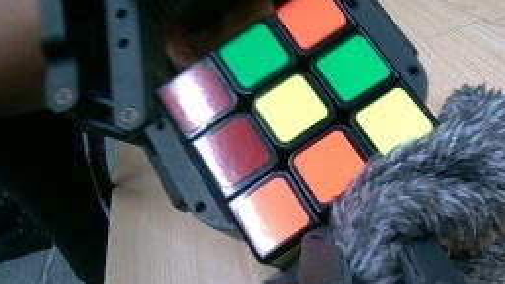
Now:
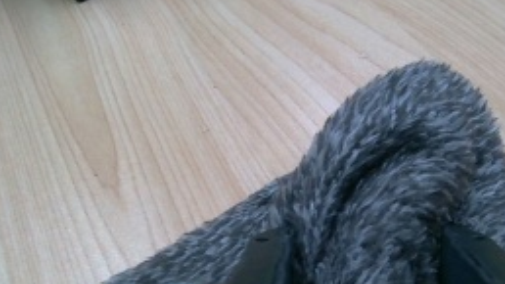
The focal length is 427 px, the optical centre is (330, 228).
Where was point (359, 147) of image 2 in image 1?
moved
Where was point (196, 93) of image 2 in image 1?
out of view
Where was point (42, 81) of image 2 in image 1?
out of view
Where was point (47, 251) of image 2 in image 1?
out of view
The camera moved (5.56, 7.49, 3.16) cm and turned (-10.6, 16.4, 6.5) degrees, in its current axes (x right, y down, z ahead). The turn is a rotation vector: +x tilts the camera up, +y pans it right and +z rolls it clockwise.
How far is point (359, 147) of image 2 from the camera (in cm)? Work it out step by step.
Match in image 1: it moved, so can't triangulate
Estimated depth ≈ 9.9 cm
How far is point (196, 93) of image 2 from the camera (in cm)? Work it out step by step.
Match in image 1: out of view, so can't triangulate
Estimated depth ≈ 17.3 cm
